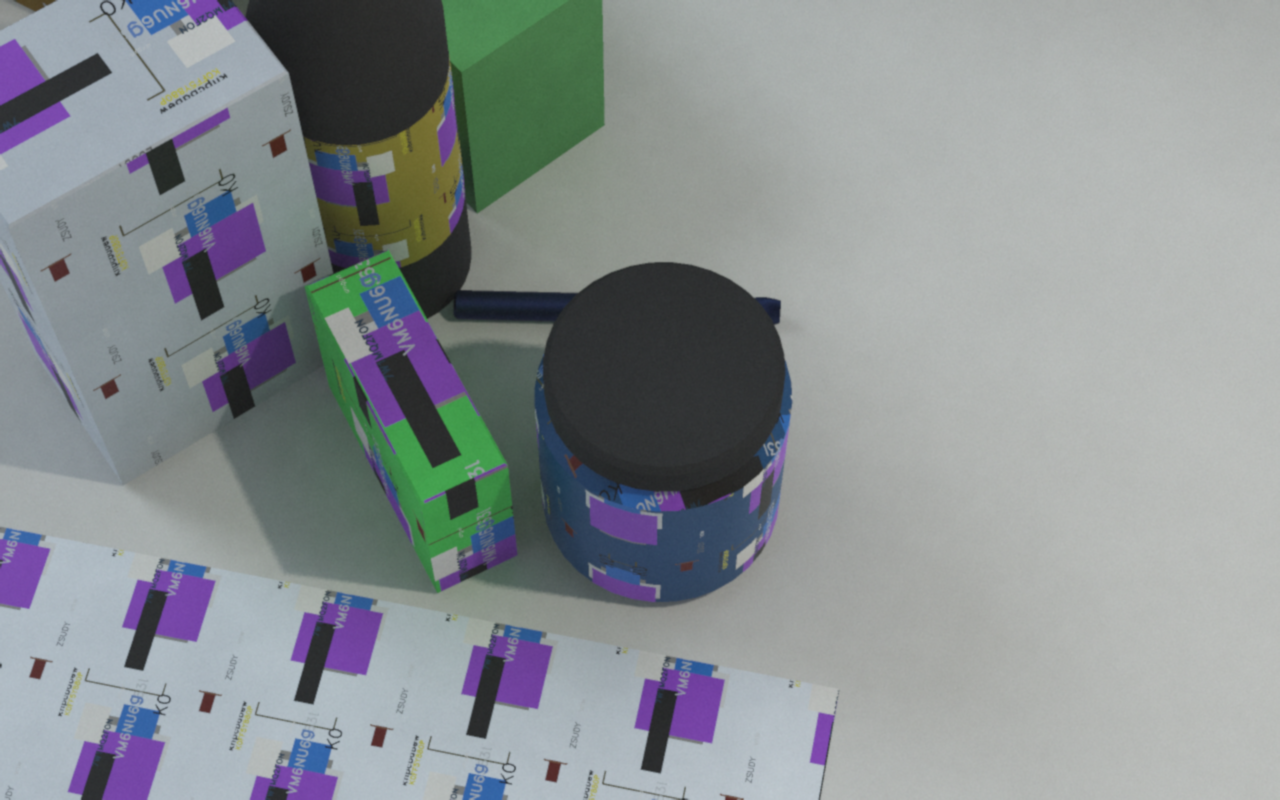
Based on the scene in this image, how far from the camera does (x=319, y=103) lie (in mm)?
695

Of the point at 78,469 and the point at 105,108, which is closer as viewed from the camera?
the point at 105,108

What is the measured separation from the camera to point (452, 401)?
28.52 inches

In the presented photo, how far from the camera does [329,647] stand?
0.761 meters

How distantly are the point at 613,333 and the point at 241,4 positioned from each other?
259 mm

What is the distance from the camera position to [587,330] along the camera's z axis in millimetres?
706

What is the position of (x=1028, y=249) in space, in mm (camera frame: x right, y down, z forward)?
(138, -53, 832)

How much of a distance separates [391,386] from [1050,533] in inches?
8.88

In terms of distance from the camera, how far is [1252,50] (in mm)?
872

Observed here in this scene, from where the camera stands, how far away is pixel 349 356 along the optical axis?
73.2 centimetres

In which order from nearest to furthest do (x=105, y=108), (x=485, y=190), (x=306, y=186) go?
(x=105, y=108) → (x=306, y=186) → (x=485, y=190)

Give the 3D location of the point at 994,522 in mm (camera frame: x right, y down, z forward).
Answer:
(118, 41, 783)

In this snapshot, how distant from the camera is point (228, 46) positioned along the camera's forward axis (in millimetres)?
669

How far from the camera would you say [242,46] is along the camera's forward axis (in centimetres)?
66.9

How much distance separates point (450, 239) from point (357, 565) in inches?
4.47

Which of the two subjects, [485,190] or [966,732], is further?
[485,190]

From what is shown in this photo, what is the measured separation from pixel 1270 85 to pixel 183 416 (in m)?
0.411

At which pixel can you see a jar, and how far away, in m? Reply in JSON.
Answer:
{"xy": [662, 430], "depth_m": 0.690}
